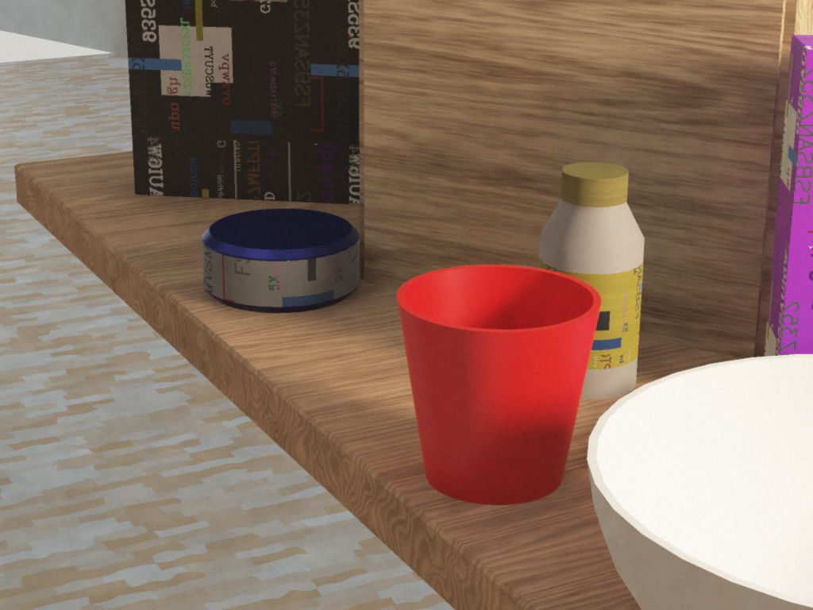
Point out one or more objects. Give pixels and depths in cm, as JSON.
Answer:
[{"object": "can", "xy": [281, 260], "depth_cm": 84.0}]

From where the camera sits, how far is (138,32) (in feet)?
3.380

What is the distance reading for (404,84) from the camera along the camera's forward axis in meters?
0.852

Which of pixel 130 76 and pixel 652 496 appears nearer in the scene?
pixel 652 496

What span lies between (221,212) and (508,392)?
44.9 centimetres

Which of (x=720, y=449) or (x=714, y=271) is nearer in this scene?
(x=720, y=449)

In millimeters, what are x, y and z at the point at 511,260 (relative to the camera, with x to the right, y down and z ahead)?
(55, -23, 849)

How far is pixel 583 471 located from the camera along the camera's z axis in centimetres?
67.4

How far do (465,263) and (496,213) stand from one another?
0.116ft

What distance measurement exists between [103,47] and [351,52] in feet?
14.683

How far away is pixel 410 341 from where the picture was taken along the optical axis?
634 millimetres

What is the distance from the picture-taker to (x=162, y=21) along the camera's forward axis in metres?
1.025

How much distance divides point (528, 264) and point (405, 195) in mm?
79

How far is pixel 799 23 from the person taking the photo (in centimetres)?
74.6

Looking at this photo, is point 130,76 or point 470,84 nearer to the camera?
point 470,84

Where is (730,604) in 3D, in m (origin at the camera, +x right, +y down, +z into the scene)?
(0.088, 0.082, 0.442)

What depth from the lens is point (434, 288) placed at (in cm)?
67.2

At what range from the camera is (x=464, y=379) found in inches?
24.41
